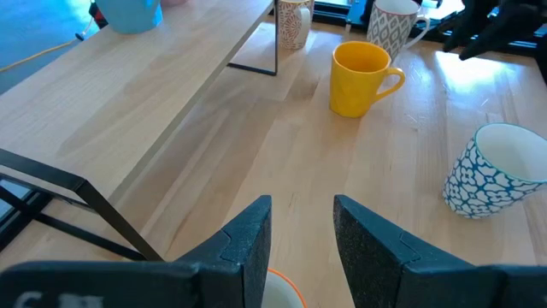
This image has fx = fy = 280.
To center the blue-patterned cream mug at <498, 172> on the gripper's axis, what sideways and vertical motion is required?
right 22.2 cm, then down 5.7 cm
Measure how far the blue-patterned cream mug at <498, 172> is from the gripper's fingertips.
28.3 cm
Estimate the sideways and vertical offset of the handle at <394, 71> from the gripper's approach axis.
right 17.4 cm, then up 3.4 cm
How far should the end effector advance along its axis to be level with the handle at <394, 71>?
35.5 cm
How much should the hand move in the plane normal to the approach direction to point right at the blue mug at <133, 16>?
left 19.7 cm, then up 10.5 cm
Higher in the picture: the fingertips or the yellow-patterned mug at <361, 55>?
the yellow-patterned mug at <361, 55>
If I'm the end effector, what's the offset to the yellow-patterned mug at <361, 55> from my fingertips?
right 13.1 cm, then up 5.8 cm, then forward 39.1 cm
